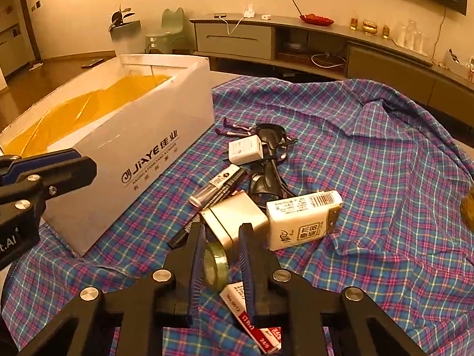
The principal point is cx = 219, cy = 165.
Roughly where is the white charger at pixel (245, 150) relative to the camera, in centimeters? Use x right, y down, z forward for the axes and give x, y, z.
(3.3, -2.3, 31.6)
